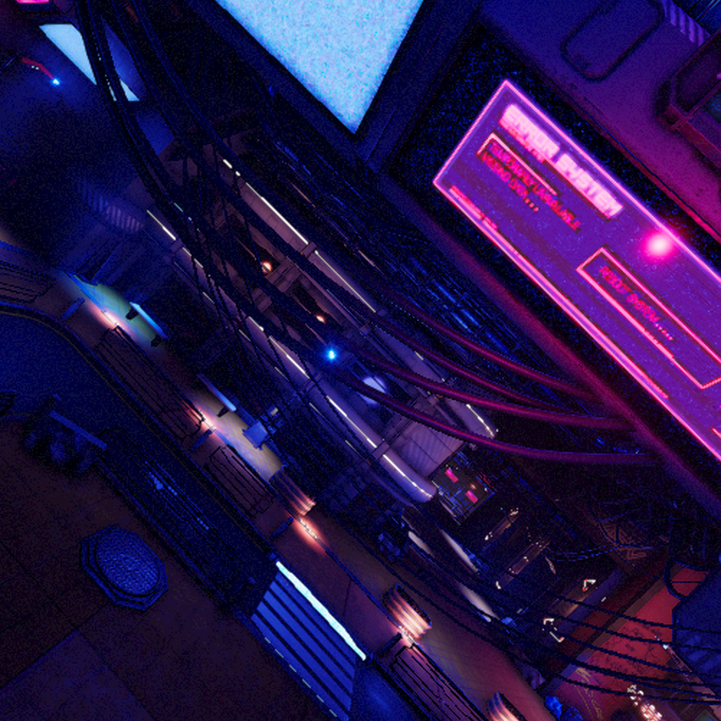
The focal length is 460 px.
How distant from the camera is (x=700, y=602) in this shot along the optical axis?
12.0 metres

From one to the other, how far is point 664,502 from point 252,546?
15.8 metres

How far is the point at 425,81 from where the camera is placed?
3.82 meters

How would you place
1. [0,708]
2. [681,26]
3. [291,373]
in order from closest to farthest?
[681,26], [0,708], [291,373]

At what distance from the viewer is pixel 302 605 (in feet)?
49.4

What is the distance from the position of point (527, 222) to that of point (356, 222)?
12921 millimetres

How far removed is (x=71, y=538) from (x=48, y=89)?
710 inches

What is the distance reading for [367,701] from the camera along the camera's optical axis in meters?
13.7

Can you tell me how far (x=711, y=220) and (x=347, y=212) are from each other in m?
14.1

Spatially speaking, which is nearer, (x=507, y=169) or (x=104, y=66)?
(x=507, y=169)

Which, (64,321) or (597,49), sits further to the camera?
(64,321)

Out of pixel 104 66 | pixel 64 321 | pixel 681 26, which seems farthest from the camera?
pixel 64 321

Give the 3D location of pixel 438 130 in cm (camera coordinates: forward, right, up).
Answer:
(403, 67, 200)

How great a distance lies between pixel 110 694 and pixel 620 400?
9069 millimetres

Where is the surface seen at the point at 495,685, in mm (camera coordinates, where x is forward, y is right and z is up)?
(23252, 6865, -16544)

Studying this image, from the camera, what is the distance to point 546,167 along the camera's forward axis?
3.70 metres

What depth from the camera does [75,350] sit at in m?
16.3

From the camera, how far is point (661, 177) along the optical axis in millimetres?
3276

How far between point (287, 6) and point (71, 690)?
9.77 meters

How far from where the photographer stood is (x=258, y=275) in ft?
15.1

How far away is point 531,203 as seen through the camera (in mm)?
3882

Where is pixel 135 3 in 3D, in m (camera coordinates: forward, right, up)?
(4.95, -2.40, 3.81)

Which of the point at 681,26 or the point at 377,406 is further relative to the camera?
the point at 377,406
